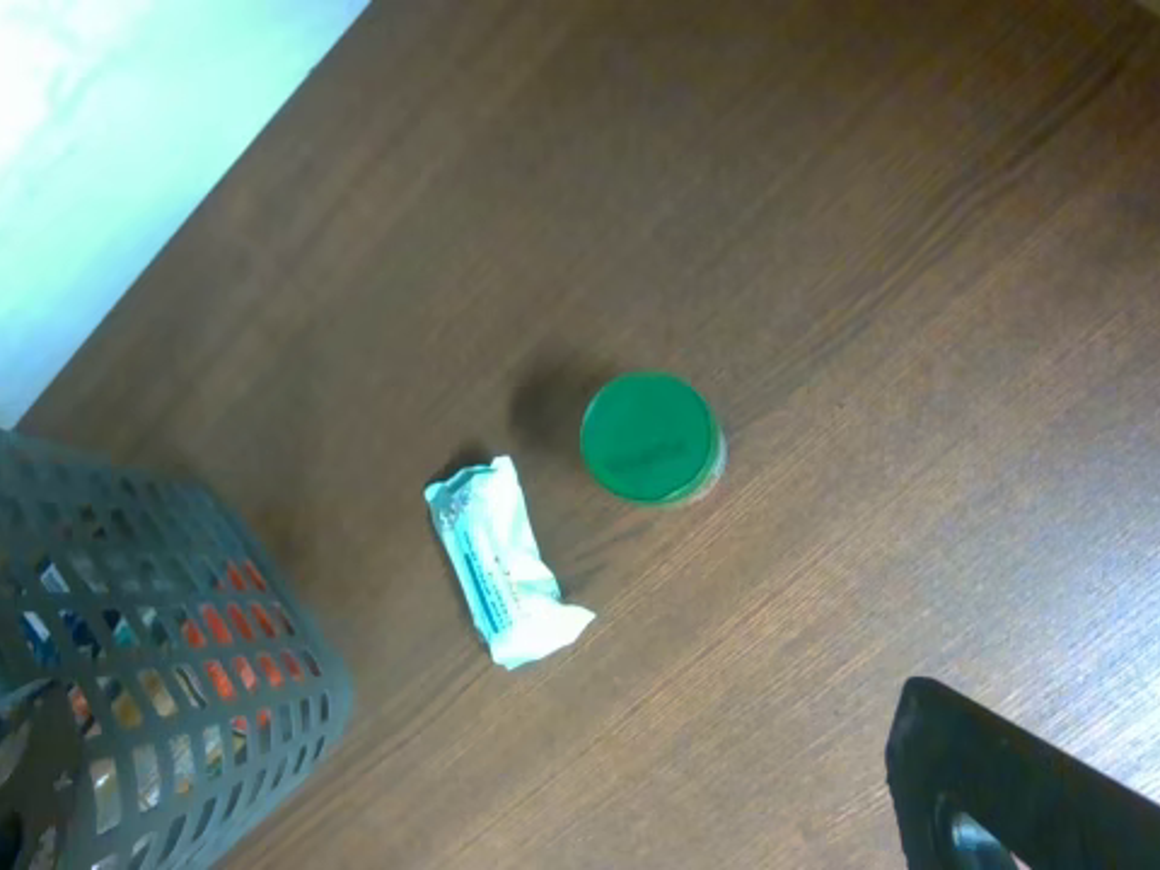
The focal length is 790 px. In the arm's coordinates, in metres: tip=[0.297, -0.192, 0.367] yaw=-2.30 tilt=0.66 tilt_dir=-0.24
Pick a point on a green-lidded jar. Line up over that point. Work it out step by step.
Green-lidded jar: pixel (651, 438)
Going straight down, the gripper lands at: (721, 583)
Gap right in the image ≈ -0.025 m
Gap up in the image ≈ 0.074 m
Image right, in the arm's axes = (cos(yaw), sin(yaw)) = (cos(-2.30), sin(-2.30)) = (-0.666, -0.746)
Image up, in the arm's axes = (-sin(yaw), cos(yaw)) = (0.746, -0.666)
Move = gap right * image right + gap up * image up = -0.025 * (-0.666, -0.746) + 0.074 * (0.746, -0.666) = (0.072, -0.031) m
Goal = tip + move = (0.297, -0.192) + (0.072, -0.031) = (0.369, -0.223) m
Distance to move = sqrt(0.072^2 + (-0.031)^2) = 0.078 m
Lined up before moving (within 0.02 m)? 0.078 >= 0.02, so no
